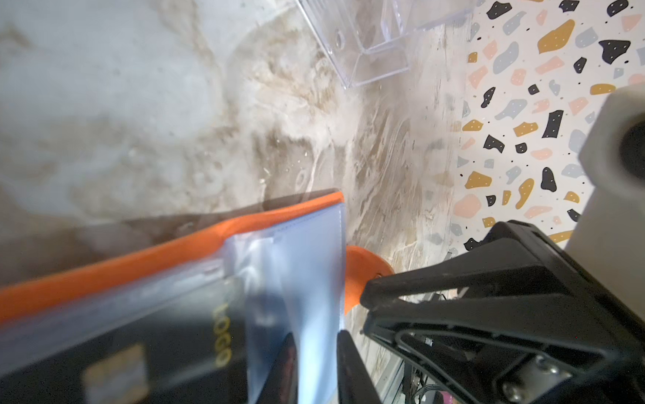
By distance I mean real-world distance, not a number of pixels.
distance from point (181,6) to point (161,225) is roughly 50 mm
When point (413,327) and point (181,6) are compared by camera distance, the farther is point (413,327).
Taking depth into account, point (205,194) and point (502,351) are 133 mm apart.
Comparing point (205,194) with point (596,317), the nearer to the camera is point (205,194).
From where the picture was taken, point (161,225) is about 61 mm away.
